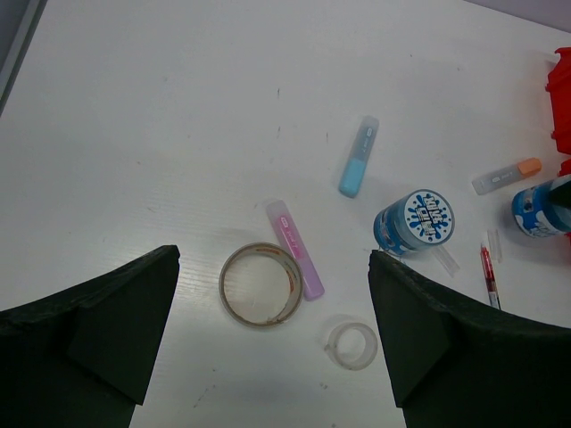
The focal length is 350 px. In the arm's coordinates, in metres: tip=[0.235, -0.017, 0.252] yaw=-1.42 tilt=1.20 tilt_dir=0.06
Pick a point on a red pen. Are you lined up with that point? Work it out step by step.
Red pen: pixel (486, 260)
Going straight down, the gripper lands at: (229, 298)
Offset right in the image ≈ 0.331 m
Offset up in the image ≈ 0.055 m
Image right, in the arm's axes = (cos(yaw), sin(yaw)) = (cos(-1.42), sin(-1.42)) = (0.150, -0.989)
Image up, in the arm's axes = (-sin(yaw), cos(yaw)) = (0.989, 0.150)
Move = offset right × image right + offset up × image up = 0.331 × (0.150, -0.989) + 0.055 × (0.989, 0.150) = (0.104, -0.319) m
New position = tip + move = (0.235, -0.017) + (0.104, -0.319) = (0.339, -0.336) m
Distance to move = √(0.104² + (-0.319)²) = 0.336 m
Lined up (within 0.02 m)? 0.336 ≥ 0.02, so no
